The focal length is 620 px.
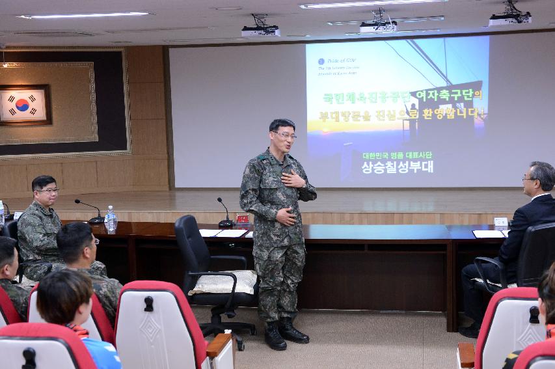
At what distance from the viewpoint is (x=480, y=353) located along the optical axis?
2.47 m

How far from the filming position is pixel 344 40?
31.4ft

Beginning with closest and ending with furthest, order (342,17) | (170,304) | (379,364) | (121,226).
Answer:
(170,304) < (379,364) < (121,226) < (342,17)

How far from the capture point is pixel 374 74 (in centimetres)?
952

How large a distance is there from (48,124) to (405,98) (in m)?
5.69

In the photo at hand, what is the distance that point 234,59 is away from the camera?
10000 mm

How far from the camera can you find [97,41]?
373 inches

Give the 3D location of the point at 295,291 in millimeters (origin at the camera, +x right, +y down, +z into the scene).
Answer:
(124, 757, 4371)

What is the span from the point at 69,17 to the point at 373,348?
5.16 m

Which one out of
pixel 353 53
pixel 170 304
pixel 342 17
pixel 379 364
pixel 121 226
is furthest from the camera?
pixel 353 53

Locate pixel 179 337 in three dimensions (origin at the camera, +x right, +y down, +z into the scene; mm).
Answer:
(-412, 642, 2602)

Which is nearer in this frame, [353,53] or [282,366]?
[282,366]

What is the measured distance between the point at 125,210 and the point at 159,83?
2.84m

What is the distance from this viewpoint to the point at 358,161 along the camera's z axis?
383 inches

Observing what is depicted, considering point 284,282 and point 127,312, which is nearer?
point 127,312

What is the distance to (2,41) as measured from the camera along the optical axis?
355 inches

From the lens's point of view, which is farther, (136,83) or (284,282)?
(136,83)

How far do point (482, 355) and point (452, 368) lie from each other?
1.45 m

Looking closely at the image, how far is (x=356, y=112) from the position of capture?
9.63 m

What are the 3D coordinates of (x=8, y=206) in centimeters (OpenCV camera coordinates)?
(-388, 32, 895)

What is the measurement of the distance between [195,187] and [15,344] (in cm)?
852

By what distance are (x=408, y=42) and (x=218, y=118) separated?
323 centimetres

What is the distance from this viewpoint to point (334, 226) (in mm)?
5086
